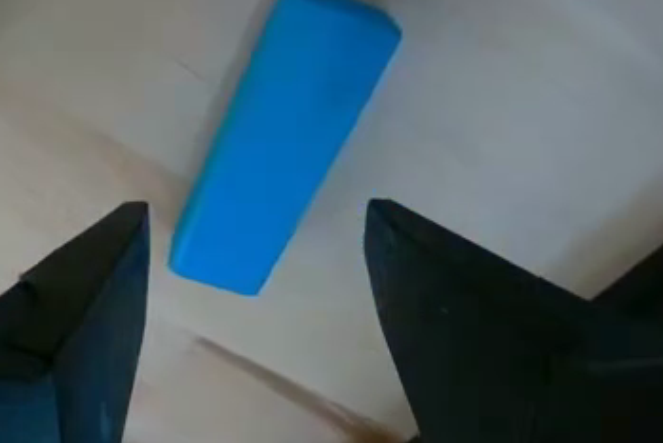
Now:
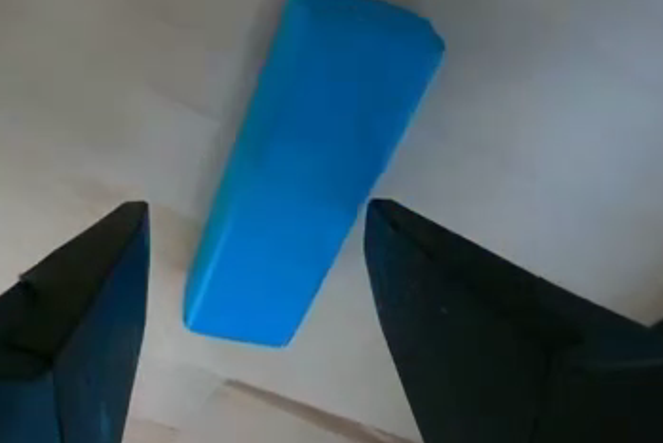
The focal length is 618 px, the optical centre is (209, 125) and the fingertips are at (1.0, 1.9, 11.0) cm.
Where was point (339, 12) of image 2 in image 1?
[322, 4]
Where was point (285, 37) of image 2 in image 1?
[277, 21]
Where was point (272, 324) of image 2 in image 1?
[245, 270]
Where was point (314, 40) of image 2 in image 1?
[301, 27]
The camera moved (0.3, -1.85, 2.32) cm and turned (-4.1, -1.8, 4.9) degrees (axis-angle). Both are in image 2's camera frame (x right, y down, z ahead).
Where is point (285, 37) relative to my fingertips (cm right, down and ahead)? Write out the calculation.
Same point in image 1: (277, 21)
Lens distortion: small
Without the rotation = (277, 21) rotated by (4.1, 1.8, -4.9) degrees = (287, -32)
Parallax in y = -32 − 37 = -69 px
Pixels from centre = -32 − 125 = -157 px
Depth = (focal length × move down − pixels from centre × move ahead) / parallax = (618 × (-1.85) − (-157) × 2.32) / (-69) = (-1143.3 − (-364.24)) / (-69) = -779.06 / (-69) = 11.3 cm
Right of the camera = (x − centre x) × depth / focal length = (285 − 209) × 11.3 / 618 = 1.4 cm
Down from the camera = (y − centre y) × depth / focal length = (37 − 125) × 11.3 / 618 = -1.6 cm
From the fingertips = (right, down, depth) − fingertips = (1.4, -1.6, 11.3) − (1.0, 1.9, 11.0) = (0.4, -3.5, 0.3) cm
Between the fingers? no
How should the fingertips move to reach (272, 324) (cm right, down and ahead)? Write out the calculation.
Same point in image 1: (245, 270)
Lens distortion: small
Without the rotation = (245, 270) rotated by (4.1, 1.8, -4.9) degrees = (274, 220)
Parallax in y = 220 − 324 = -104 px
Pixels from centre = 220 − 125 = 95 px
Depth = (focal length × move down − pixels from centre × move ahead) / parallax = (618 × (-1.85) − 95 × 2.32) / (-104) = (-1143.3 − 220.4) / (-104) = -1363.7 / (-104) = 13.1 cm
Right of the camera = (x − centre x) × depth / focal length = (272 − 209) × 13.1 / 618 = 1.3 cm
Down from the camera = (y − centre y) × depth / focal length = (324 − 125) × 13.1 / 618 = 4.2 cm
From the fingertips = (right, down, depth) − fingertips = (1.3, 4.2, 13.1) − (1.0, 1.9, 11.0) = (0.3, 2.3, 2.1) cm
Between the fingers? no
